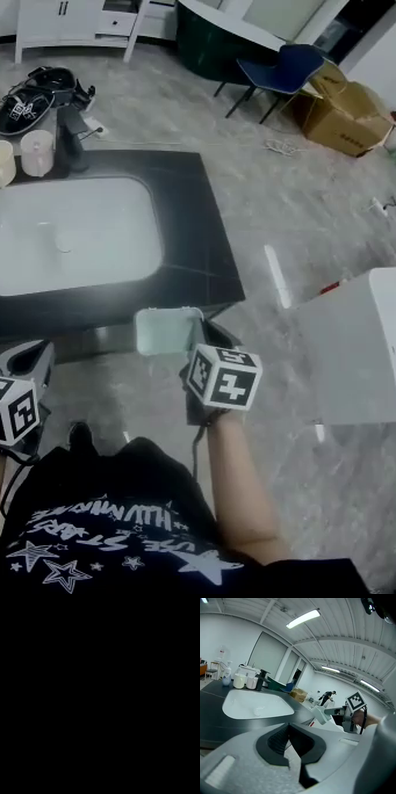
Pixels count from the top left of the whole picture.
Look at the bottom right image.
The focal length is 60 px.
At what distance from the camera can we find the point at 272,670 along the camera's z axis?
2.759 metres

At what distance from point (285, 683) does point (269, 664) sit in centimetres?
165.3

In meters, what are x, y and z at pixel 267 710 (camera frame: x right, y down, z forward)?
(-0.170, 0.085, 0.293)

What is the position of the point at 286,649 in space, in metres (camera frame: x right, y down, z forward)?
(-0.579, -2.648, 2.729)

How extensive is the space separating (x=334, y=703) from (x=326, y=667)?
243.4 cm

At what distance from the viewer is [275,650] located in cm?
237.7

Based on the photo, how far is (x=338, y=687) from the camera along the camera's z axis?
3.875 meters

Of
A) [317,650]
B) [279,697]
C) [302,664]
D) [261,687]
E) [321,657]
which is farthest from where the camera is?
[302,664]

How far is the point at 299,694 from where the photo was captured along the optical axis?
3.018 m

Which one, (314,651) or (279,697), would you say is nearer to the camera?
(279,697)

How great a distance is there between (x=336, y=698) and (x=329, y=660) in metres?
2.548

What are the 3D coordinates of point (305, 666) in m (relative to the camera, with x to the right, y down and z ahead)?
(0.628, -2.199, 4.058)

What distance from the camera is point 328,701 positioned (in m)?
4.046

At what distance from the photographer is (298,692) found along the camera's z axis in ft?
10.053

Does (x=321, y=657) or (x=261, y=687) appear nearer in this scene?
(x=261, y=687)

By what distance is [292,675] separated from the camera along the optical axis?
3717 mm

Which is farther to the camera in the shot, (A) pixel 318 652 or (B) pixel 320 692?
(B) pixel 320 692

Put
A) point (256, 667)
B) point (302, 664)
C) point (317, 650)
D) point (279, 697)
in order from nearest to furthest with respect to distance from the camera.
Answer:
point (279, 697), point (256, 667), point (317, 650), point (302, 664)

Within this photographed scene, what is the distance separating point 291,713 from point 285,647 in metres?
3.664

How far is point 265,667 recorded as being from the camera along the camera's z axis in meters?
2.417

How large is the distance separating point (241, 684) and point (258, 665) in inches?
107.51

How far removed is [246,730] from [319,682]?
5187 mm

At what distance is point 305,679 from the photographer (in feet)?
15.255
